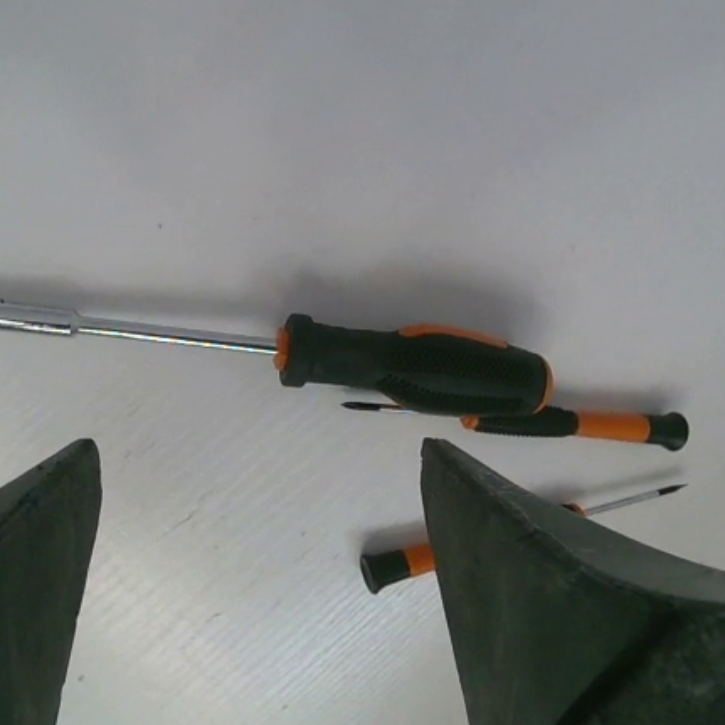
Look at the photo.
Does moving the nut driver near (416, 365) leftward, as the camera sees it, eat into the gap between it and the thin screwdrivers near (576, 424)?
no

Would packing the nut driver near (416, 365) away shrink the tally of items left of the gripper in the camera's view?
no

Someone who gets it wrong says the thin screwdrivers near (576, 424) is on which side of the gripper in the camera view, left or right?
left

